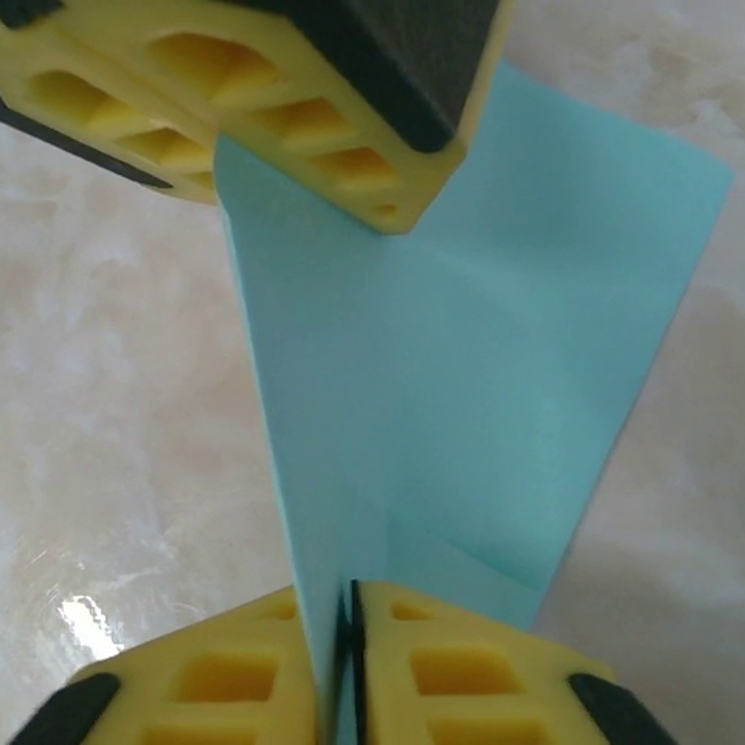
Quick one: lateral offset from the jaws to the paper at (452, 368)? (in metres) Answer in a sentence.
Answer: The lateral move that lines the hand up with the paper is 0.020 m to the right.
Determine the vertical component, in the gripper camera image, of the paper's offset from the gripper's pointing line. (in metres) Answer in a sentence.
Answer: The tool-frame vertical offset from the gripper line to the paper comes out to 0.024 m up.
What is the depth gap between the gripper fingertips and the paper, along the approach direction only? (in metres) Answer in a sentence.
Answer: In the gripper's forward direction, the gap from the tips to the paper measures 0.035 m.
